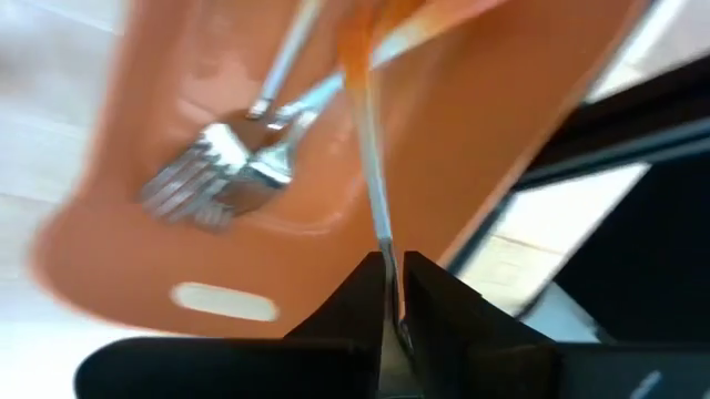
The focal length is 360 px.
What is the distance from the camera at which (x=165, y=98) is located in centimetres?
16.9

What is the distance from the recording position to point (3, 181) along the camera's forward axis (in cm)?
17.4

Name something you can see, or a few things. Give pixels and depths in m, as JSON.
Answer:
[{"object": "silver forks", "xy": [216, 182], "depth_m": 0.188}]

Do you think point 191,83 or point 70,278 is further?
point 191,83

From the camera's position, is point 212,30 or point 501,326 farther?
point 212,30

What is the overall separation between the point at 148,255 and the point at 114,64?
0.088 meters

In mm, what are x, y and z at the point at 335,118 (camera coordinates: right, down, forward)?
(-12, -46, 195)

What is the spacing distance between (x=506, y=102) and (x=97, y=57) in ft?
0.594

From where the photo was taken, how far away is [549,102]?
14.0 centimetres

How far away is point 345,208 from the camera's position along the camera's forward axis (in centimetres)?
22.5

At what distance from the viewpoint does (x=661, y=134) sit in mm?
106

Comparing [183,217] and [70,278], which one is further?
[183,217]

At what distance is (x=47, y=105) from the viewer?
0.532 feet

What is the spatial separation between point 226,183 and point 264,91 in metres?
0.052

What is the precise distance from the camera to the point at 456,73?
180 millimetres

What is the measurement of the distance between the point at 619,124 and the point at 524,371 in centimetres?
10.9

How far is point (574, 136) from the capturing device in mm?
130

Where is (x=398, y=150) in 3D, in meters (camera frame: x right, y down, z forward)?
(0.023, -0.030, 0.203)
